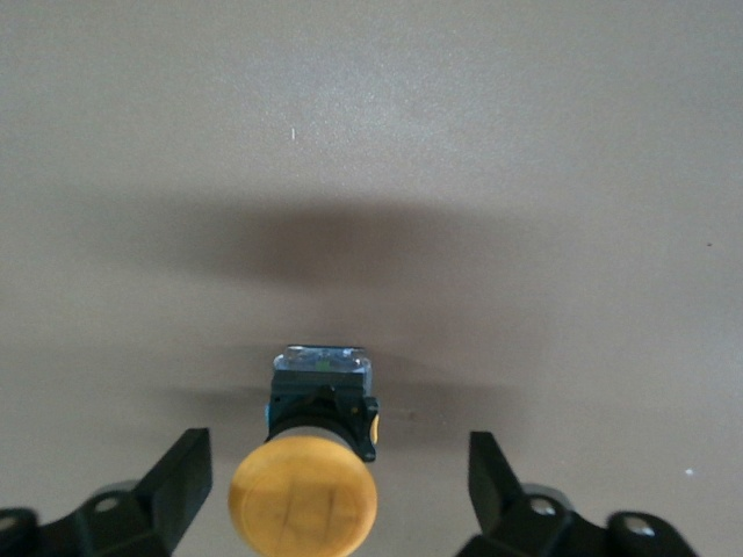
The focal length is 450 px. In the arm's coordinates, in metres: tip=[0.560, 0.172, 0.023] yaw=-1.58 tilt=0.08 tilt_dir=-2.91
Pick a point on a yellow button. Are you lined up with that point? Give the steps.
Yellow button: at (304, 500)
Spot straight below the gripper: (344, 443)
Gap right in the picture: about -0.008 m
Gap up in the picture: about 0.015 m, ignoring height (the point only appears below the landing spot because of the viewpoint)
Picture right, in the arm's axes = (cos(yaw), sin(yaw)) = (cos(-1.58), sin(-1.58)) = (-0.009, -1.000)
Picture up, in the arm's axes = (-sin(yaw), cos(yaw)) = (1.000, -0.009)
Move = gap right * picture right + gap up * picture up = -0.008 * (-0.009, -1.000) + 0.015 * (1.000, -0.009) = (0.015, 0.008) m
Target = tip + move = (0.560, 0.172) + (0.015, 0.008) = (0.575, 0.180) m
Distance to move = sqrt(0.015^2 + 0.008^2) = 0.017 m
Lined up (within 0.02 m)? 0.017 < 0.02, so yes
